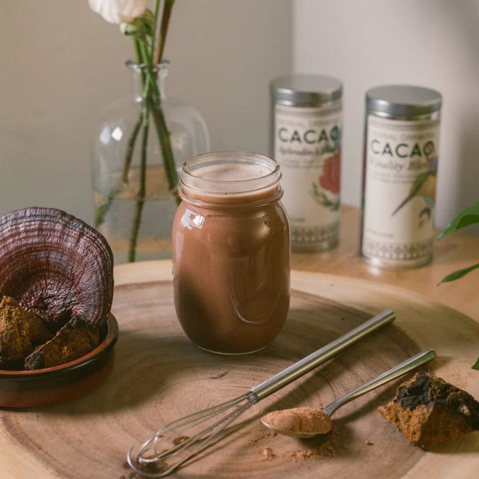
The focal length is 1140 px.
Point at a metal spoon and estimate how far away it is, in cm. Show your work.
Location: (341, 401)
Opposite edges: (275, 431), (435, 353)
Size in the image = sqrt((435 - 275)**2 + (431 - 353)**2) = 178 px
True size ~ 11.1 cm
Distance from the camera = focal length * true size / size in the image = 1140 * 11.1 / 178 = 71.1 cm
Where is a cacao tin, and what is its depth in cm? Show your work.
Location: (399, 175)
Opposite edges: (395, 267), (404, 85)
Size in the image = sqrt((404 - 395)**2 + (267 - 85)**2) = 182 px
True size ~ 15.0 cm
Distance from the camera = focal length * true size / size in the image = 1140 * 15.0 / 182 = 94.0 cm
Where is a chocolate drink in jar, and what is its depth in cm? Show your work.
Location: (231, 252)
Opposite edges: (230, 152), (232, 353)
Size in the image = sqrt((232 - 230)**2 + (353 - 152)**2) = 201 px
True size ~ 13.3 cm
Distance from the camera = focal length * true size / size in the image = 1140 * 13.3 / 201 = 75.4 cm
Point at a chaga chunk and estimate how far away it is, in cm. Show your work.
Location: (431, 410)
Opposite edges: (380, 406), (478, 415)
Size in the image = sqrt((478 - 380)**2 + (415 - 406)**2) = 98 px
True size ~ 5.9 cm
Distance from the camera = focal length * true size / size in the image = 1140 * 5.9 / 98 = 68.6 cm
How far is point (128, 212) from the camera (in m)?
0.944
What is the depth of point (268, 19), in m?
1.124
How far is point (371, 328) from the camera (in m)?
0.797
